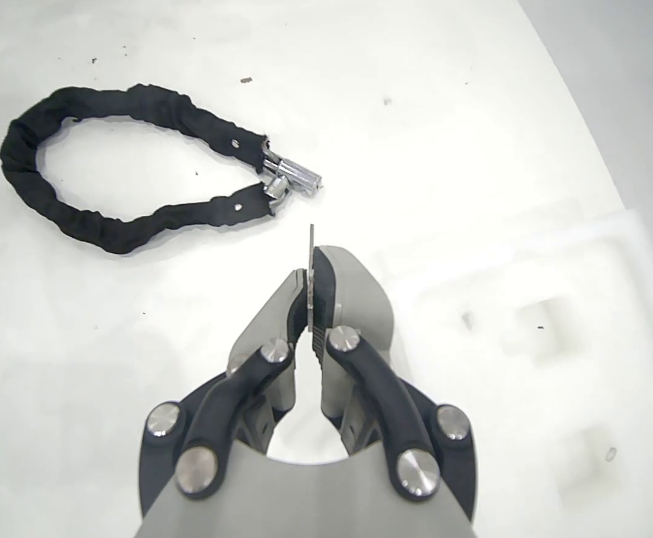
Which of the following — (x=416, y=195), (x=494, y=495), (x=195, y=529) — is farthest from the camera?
(x=416, y=195)

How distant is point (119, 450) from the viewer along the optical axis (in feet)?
0.67

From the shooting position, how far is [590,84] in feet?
3.50

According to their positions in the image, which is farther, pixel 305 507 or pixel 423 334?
pixel 423 334

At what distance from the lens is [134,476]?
0.20 metres

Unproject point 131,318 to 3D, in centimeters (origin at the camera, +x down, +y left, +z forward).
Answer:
(3.9, 15.7, 22.5)

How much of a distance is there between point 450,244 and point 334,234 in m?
0.10

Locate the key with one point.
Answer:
[311, 241]

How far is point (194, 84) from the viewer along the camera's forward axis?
272 mm

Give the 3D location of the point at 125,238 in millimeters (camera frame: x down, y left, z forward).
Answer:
(-24, 160, 221)

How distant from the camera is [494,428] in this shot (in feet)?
0.61

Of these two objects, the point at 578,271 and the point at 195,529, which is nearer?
the point at 195,529

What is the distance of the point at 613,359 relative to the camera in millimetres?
193

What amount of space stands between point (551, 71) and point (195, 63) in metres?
0.35

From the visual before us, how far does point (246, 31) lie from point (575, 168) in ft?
1.13

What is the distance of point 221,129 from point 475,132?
0.23 meters

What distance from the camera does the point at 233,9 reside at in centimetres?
29.3

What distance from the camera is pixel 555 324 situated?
0.654ft
